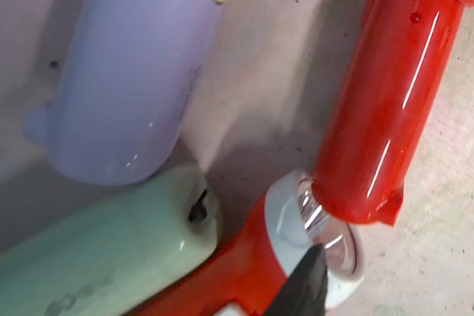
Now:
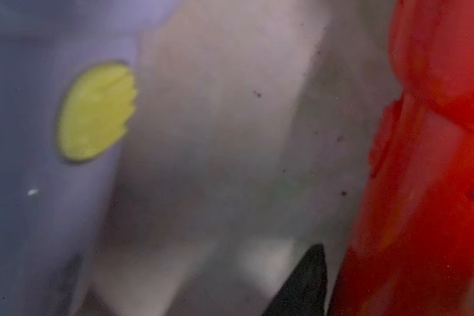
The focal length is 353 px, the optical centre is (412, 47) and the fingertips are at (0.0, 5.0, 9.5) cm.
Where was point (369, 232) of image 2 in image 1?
[362, 55]
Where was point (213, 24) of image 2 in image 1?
out of view
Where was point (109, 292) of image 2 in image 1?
[190, 135]
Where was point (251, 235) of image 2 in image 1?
[285, 99]
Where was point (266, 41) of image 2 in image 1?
out of view
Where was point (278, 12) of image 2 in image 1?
out of view
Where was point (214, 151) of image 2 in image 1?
[267, 37]
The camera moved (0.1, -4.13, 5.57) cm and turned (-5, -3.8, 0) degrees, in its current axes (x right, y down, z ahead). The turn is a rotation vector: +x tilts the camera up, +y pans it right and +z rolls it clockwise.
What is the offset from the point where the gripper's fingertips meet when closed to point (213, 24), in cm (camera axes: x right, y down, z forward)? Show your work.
Same point in image 1: out of view, so can't triangulate
Depth by eye ≈ 8.2 cm
Right of the camera = (x - centre x) · depth / focal length = (213 - 412) · 8.2 / 353 = -4.6 cm
Down from the camera = (y - centre y) · depth / focal length = (24 - 47) · 8.2 / 353 = -0.5 cm
Offset = (right, down, depth) - fingertips = (-4.6, -0.5, 8.2) - (0.0, 5.0, 9.5) = (-4.6, -5.5, -1.3) cm
Would closing now pinch that exact spot? no
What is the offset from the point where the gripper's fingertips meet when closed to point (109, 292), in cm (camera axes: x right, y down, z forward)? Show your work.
Same point in image 1: (190, 135)
Lens distortion: small
Corrected for the turn = (190, 135) rotated by (5, 3.8, 0) degrees = (225, 100)
Parallax in y = 100 - 292 = -192 px
Pixels from centre = 100 - 47 = 53 px
Depth = (focal length · move down - pixels from centre · move ahead) / parallax = (353 · (-4.13) - 53 · 5.57) / (-192) = (-1457.89 - 295.21) / (-192) = -1753.1 / (-192) = 9.1 cm
Right of the camera ≈ -7.8 cm
Down from the camera ≈ 6.0 cm
Offset = (right, down, depth) - fingertips = (-7.8, 6.0, 9.1) - (0.0, 5.0, 9.5) = (-7.8, 1.0, -0.4) cm
Would closing now pinch that exact spot? no
